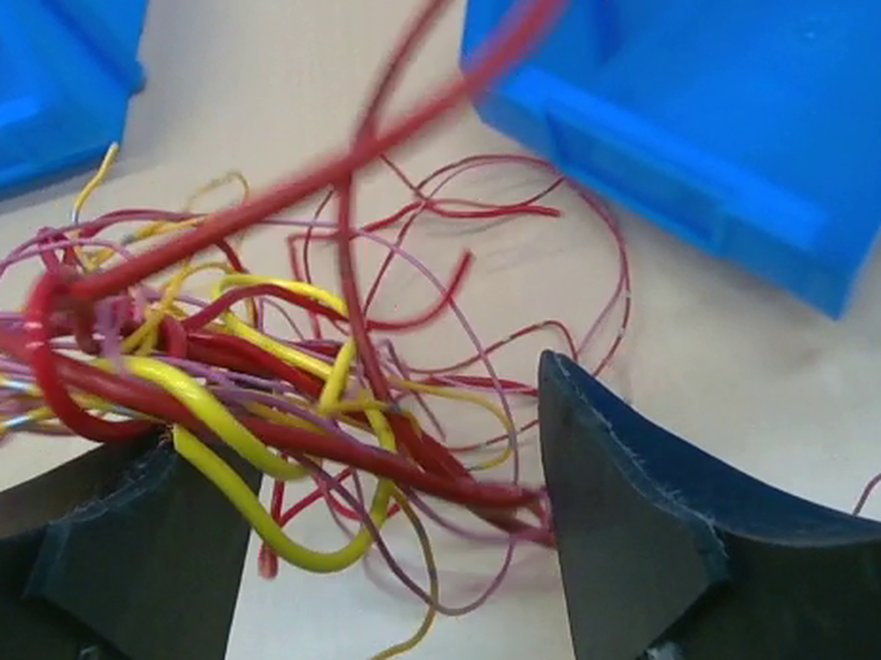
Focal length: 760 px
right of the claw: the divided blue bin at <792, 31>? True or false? true
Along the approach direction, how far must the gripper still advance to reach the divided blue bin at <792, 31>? 192 mm or so.
